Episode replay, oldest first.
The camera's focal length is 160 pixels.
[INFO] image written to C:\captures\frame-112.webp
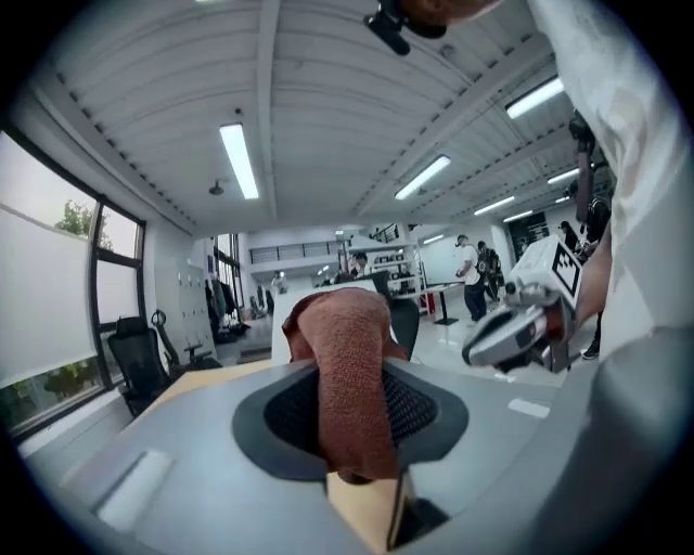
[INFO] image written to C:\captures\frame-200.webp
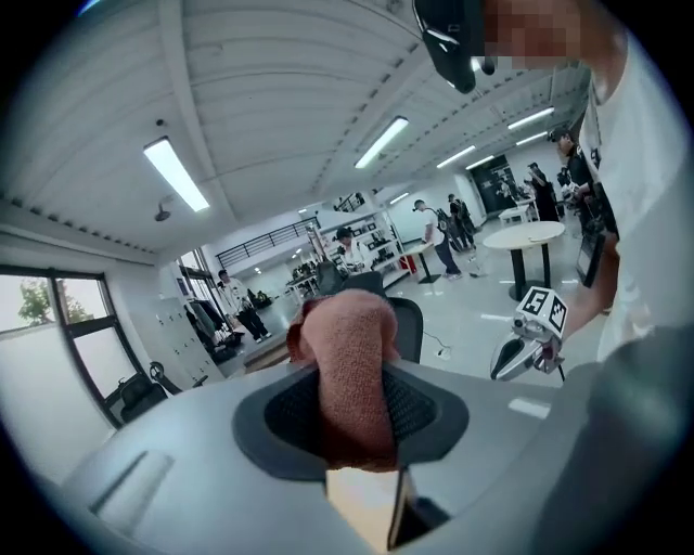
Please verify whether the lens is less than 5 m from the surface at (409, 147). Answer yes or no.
yes
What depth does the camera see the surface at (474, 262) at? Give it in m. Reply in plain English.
About 2.93 m from the camera.
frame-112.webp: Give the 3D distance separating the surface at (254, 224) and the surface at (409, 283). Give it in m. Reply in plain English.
Best guess: 3.94 m.
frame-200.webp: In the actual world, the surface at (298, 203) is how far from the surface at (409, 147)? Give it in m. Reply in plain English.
2.70 m
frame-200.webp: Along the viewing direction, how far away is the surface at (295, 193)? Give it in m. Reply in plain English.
I'd say 3.07 m.
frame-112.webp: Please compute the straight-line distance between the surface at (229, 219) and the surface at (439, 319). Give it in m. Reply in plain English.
Approximately 4.98 m.
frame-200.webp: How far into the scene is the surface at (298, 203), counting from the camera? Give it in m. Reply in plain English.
That's 3.47 m.
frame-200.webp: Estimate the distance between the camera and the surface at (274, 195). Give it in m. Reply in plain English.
Close to 2.74 m.
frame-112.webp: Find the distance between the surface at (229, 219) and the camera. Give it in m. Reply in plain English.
Looks like 2.89 m.
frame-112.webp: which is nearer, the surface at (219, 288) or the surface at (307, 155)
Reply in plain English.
The surface at (307, 155) is closer to the camera.
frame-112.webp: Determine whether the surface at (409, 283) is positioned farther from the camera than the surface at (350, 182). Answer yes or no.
yes
